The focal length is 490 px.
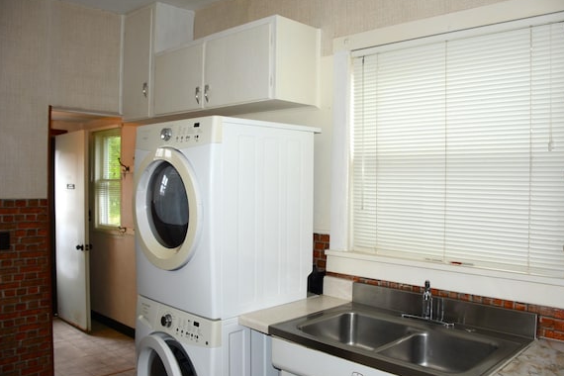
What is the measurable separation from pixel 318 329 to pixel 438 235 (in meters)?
0.74

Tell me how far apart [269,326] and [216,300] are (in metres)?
0.27

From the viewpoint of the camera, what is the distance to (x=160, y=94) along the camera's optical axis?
343 cm

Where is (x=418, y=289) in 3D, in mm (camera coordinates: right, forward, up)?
(673, 2428, -502)

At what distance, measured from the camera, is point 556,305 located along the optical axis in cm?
197

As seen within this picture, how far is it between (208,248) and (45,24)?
2.30 meters

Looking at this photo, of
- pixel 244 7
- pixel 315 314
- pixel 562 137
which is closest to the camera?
pixel 562 137

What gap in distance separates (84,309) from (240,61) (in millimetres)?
3317

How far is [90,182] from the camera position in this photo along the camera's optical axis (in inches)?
216

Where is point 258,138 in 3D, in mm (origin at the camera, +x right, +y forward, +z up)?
(-113, 2413, 244)

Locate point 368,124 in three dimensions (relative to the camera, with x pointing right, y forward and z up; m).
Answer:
(0.47, 2.67, 0.35)

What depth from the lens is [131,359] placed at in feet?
14.0

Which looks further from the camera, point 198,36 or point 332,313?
point 198,36

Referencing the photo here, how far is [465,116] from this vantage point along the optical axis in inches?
90.4

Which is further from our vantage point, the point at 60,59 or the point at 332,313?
the point at 60,59

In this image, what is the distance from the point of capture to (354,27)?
8.85ft

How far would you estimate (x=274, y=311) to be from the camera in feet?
8.05

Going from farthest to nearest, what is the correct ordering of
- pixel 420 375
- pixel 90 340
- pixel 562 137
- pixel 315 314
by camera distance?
pixel 90 340 → pixel 315 314 → pixel 562 137 → pixel 420 375

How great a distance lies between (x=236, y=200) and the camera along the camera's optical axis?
7.64 ft

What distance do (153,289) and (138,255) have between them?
22 centimetres

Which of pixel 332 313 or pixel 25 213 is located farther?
pixel 25 213

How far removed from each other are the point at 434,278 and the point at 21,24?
3.10m

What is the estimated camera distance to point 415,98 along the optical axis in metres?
2.47
